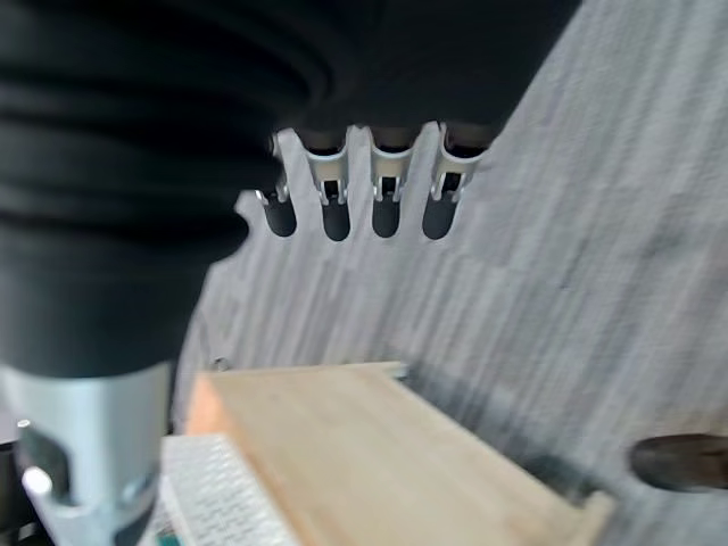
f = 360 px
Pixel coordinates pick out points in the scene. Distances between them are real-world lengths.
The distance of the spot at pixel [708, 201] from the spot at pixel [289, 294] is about 1004 mm.
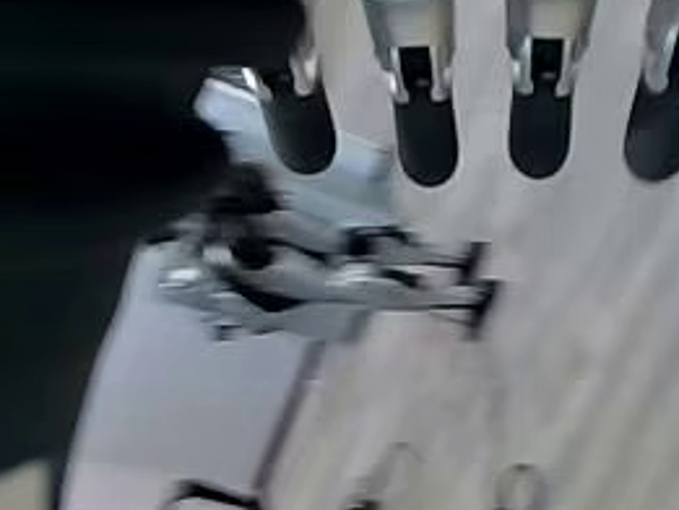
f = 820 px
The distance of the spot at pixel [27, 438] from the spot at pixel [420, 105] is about 129 mm.
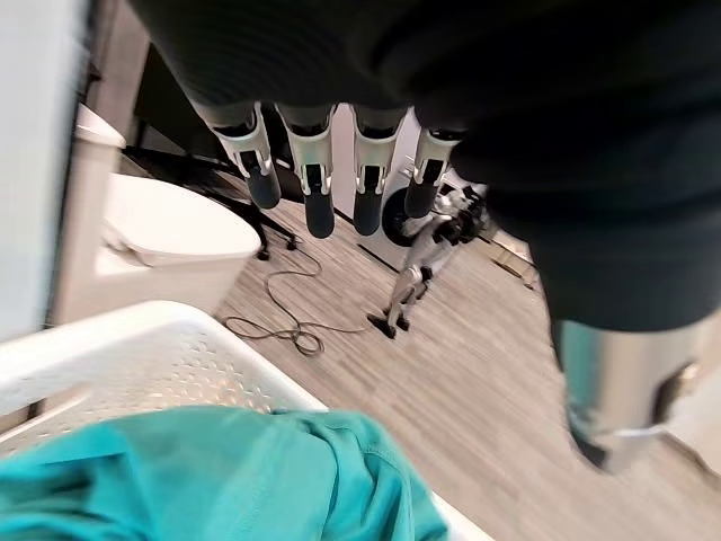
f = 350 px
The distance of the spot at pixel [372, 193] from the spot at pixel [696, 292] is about 130 mm.
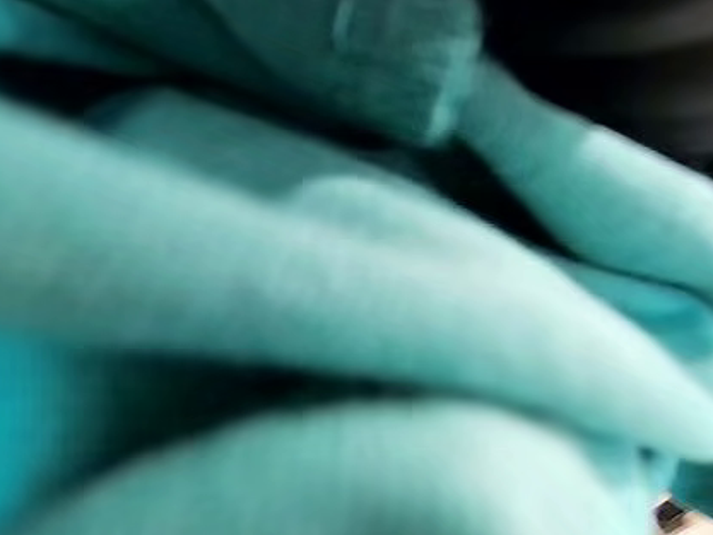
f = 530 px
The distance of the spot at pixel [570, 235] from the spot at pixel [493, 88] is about 20 mm.
